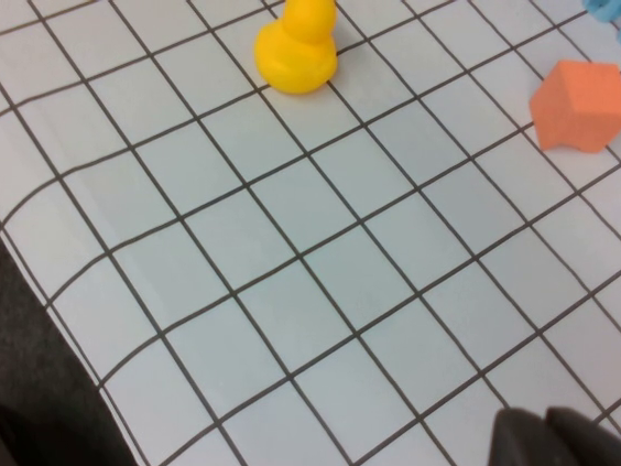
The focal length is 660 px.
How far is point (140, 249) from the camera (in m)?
0.323
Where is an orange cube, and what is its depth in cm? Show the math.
Pixel: (578, 105)
Opposite edges: (577, 148), (583, 62)
Size in the image = √((583 - 577)² + (148 - 62)²) = 86 px
True size ≈ 4.6 cm
Depth = focal length · true size / size in the image = 660 · 4.6 / 86 = 35.3 cm
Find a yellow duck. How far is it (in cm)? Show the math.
Pixel: (294, 49)
Opposite edges: (254, 46), (335, 46)
Size in the image = 335 - 254 = 81 px
True size ≈ 4.4 cm
Depth = focal length · true size / size in the image = 660 · 4.4 / 81 = 35.9 cm
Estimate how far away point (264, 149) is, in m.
0.358
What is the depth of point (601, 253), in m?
0.357
